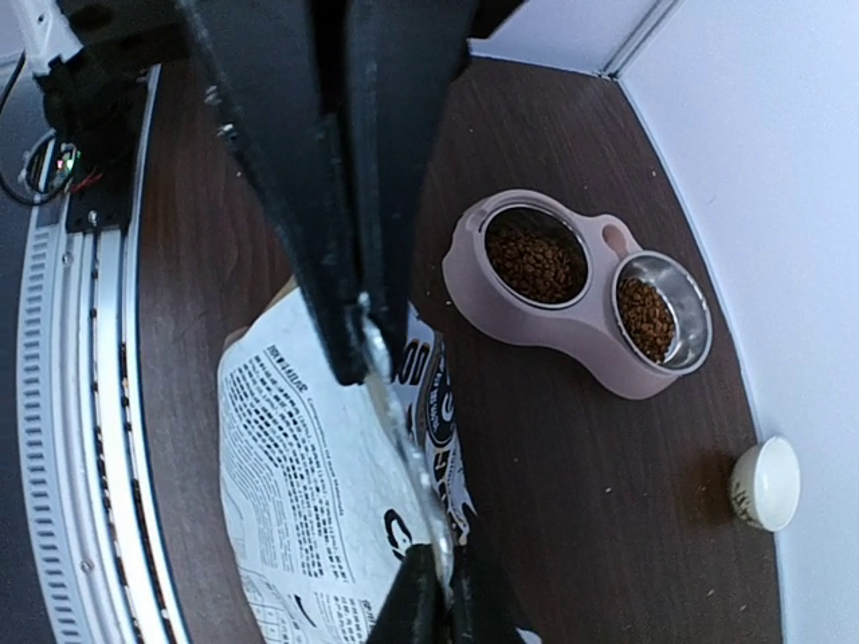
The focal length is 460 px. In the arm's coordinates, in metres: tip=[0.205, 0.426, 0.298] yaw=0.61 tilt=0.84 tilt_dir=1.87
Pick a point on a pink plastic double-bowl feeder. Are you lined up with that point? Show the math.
Pink plastic double-bowl feeder: pixel (583, 328)
Going straight down, the gripper lands at: (399, 542)
Gap right in the picture ≈ 0.222 m
Gap up in the picture ≈ 0.161 m
Picture right, in the arm's axes = (cos(yaw), sin(yaw)) = (cos(0.61), sin(0.61)) = (0.820, 0.573)
Picture up, in the arm's axes = (-sin(yaw), cos(yaw)) = (-0.573, 0.820)
Move = gap right × picture right + gap up × picture up = 0.222 × (0.820, 0.573) + 0.161 × (-0.573, 0.820) = (0.090, 0.259) m
Goal = tip + move = (0.205, 0.426) + (0.090, 0.259) = (0.295, 0.685) m
Length of the move = √(0.090² + 0.259²) = 0.274 m
Lined up (within 0.02 m)? 0.274 ≥ 0.02, so no
